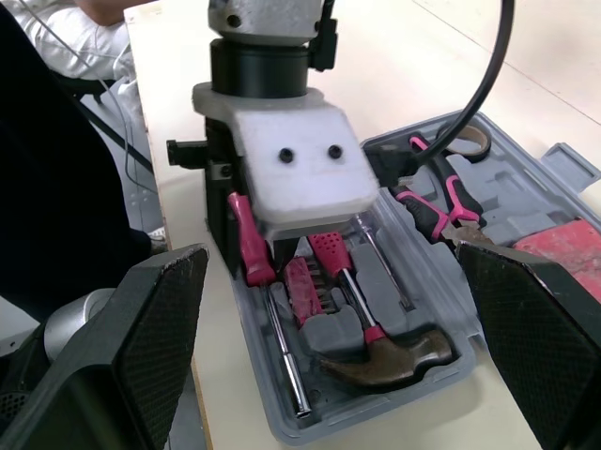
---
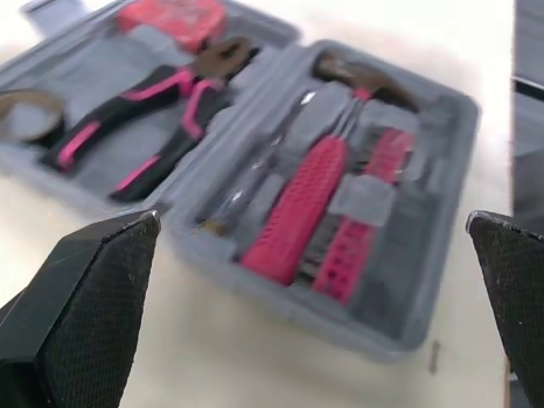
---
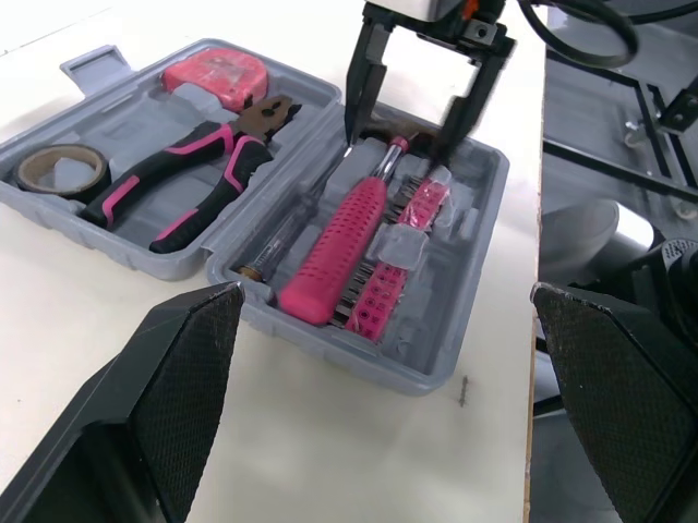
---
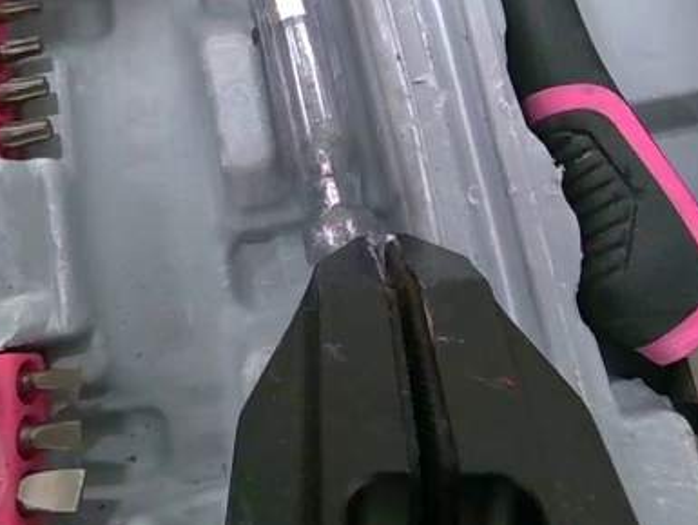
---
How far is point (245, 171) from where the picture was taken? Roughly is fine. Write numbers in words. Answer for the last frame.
One hundred fourteen millimetres.
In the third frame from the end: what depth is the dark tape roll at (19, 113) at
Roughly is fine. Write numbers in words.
Two hundred thirty-five millimetres.
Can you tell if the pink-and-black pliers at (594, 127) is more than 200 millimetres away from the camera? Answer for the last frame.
No.
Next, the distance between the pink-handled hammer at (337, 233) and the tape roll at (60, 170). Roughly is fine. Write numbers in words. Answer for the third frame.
One hundred fifty millimetres.
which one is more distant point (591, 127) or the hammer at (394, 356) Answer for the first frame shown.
Point (591, 127).
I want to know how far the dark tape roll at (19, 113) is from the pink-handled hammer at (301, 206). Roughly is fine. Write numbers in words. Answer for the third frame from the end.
One hundred fifty-four millimetres.
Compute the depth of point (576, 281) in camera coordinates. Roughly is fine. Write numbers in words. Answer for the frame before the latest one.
Four hundred one millimetres.
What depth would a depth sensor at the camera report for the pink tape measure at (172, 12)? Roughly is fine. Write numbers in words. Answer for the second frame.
Three hundred three millimetres.
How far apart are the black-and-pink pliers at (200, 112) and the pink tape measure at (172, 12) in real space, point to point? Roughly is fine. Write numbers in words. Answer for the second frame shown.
Ninety-nine millimetres.
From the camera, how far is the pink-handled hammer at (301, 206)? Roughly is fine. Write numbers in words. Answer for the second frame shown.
Two hundred twenty-one millimetres.
